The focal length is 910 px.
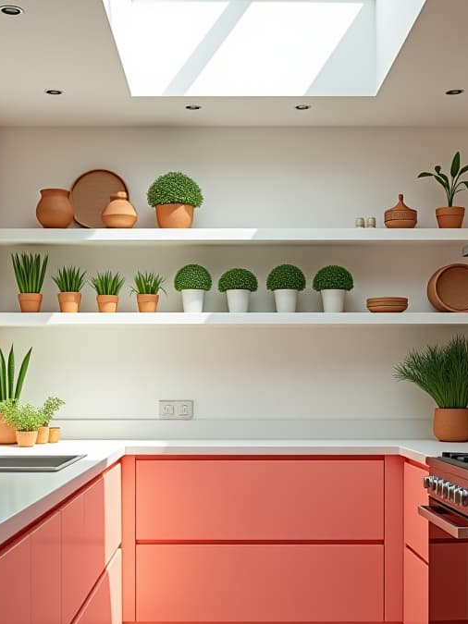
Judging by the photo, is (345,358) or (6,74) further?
(345,358)

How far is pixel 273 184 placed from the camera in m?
4.33

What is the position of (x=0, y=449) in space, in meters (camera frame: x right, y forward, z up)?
(-0.93, 3.61, -0.55)

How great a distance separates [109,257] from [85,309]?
0.27 m

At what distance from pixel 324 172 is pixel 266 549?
5.82 ft

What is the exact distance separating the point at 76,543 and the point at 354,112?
236 cm

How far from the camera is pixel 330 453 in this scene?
3695 millimetres

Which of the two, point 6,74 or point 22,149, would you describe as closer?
point 6,74

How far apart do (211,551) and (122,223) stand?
1475mm

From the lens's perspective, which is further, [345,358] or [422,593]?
[345,358]

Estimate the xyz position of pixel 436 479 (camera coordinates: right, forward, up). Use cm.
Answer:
(67, 306, -56)

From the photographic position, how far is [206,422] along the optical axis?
4222mm

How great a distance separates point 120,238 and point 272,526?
141 cm

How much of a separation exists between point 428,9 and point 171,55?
4.03 ft

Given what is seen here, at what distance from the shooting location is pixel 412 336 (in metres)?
4.30

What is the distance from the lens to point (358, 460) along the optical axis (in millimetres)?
3711

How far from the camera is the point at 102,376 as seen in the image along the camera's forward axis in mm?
4249

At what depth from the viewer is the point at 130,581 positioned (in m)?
3.65

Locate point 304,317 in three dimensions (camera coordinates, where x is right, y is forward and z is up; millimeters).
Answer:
(308, 4000, -25)

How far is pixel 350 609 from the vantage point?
3648mm

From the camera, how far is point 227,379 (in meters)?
4.27
